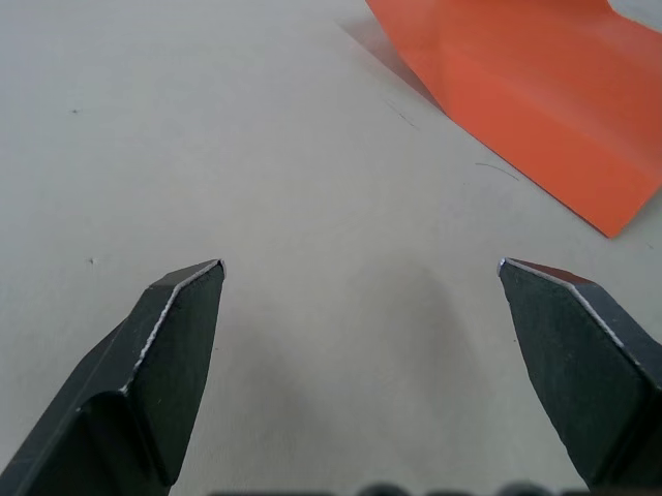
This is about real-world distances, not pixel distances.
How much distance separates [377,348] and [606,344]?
3.13 inches

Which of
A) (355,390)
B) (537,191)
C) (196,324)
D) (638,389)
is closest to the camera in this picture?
(638,389)

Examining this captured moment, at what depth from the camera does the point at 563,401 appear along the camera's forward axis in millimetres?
75

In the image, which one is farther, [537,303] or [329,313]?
[329,313]

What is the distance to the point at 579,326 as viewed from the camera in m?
0.070

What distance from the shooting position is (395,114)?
20.5cm

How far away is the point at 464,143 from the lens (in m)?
0.199

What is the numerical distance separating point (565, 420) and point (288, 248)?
104mm

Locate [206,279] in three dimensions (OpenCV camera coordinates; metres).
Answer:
(-0.027, 0.007, 0.087)

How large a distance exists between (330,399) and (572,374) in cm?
7.3

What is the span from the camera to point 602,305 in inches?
2.69

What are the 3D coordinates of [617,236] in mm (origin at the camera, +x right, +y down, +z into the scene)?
(123, -5, 174)

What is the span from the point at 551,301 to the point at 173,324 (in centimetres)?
7.0

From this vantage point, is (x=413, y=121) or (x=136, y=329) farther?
(x=413, y=121)

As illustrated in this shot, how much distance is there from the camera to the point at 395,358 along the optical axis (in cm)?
13.4

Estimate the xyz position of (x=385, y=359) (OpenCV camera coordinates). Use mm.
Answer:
(18, 37, 134)

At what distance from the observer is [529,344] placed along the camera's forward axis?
0.290 feet

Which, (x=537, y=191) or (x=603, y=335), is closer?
(x=603, y=335)

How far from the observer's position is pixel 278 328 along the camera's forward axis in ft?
0.444

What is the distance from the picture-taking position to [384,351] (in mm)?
135

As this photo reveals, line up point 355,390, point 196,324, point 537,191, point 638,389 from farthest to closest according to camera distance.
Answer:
point 537,191 → point 355,390 → point 196,324 → point 638,389

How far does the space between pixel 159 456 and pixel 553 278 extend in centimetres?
7.7

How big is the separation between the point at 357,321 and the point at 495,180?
3.88 inches
